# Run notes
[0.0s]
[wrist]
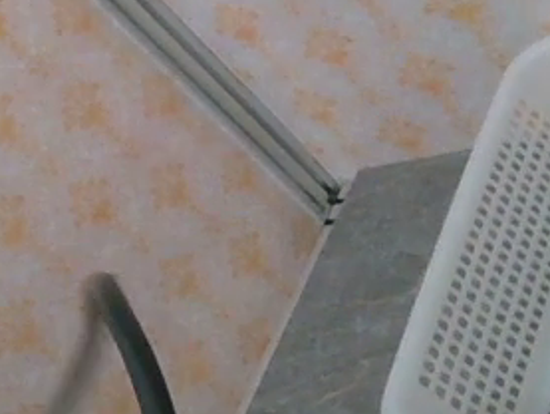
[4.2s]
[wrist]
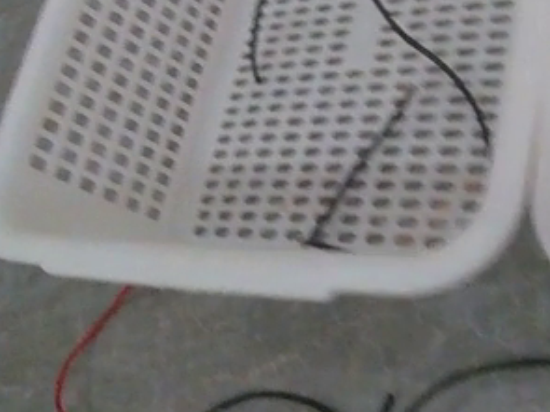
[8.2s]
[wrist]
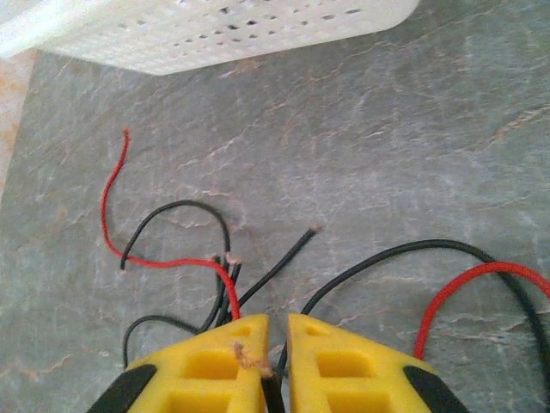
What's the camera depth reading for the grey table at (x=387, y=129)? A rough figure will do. 154 mm
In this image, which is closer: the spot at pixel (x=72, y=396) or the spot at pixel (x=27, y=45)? the spot at pixel (x=27, y=45)
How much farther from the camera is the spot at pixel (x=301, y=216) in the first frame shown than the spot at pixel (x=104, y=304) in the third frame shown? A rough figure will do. 665 mm
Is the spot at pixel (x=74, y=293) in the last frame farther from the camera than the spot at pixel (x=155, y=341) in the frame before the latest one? no
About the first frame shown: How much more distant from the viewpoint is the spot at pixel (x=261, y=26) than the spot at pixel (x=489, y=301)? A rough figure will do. 212 mm
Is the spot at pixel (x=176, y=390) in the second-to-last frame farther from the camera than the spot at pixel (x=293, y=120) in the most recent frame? yes
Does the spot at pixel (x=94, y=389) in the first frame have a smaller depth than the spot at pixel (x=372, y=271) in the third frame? no
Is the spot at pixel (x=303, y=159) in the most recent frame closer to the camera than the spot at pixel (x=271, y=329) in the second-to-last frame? yes
